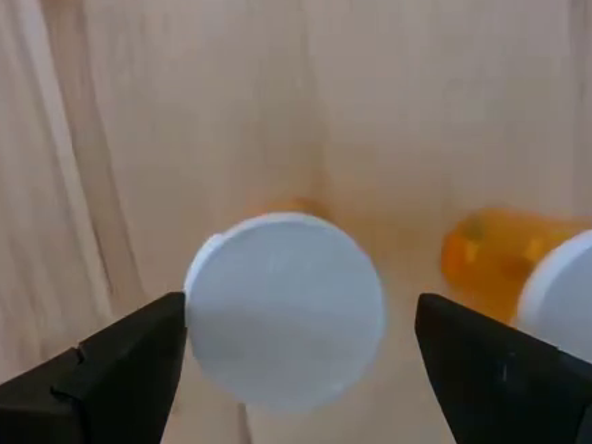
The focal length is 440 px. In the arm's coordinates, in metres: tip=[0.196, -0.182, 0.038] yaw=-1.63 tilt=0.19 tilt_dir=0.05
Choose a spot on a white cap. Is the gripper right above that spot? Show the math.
White cap: at (284, 287)
Where the gripper would land: (310, 315)
Gap right in the picture ≈ -0.007 m
Gap up in the picture ≈ 0.011 m
Picture right, in the arm's axes = (cos(yaw), sin(yaw)) = (cos(-1.63), sin(-1.63)) = (-0.059, -0.998)
Picture up, in the arm's axes = (-sin(yaw), cos(yaw)) = (0.998, -0.059)
Move = gap right · picture right + gap up · picture up = -0.007 · (-0.059, -0.998) + 0.011 · (0.998, -0.059) = (0.011, 0.006) m
Goal = tip + move = (0.196, -0.182) + (0.011, 0.006) = (0.207, -0.176) m
Length of the move = √(0.011² + 0.006²) = 0.013 m
Lined up (within 0.02 m)? 0.013 < 0.02, so yes
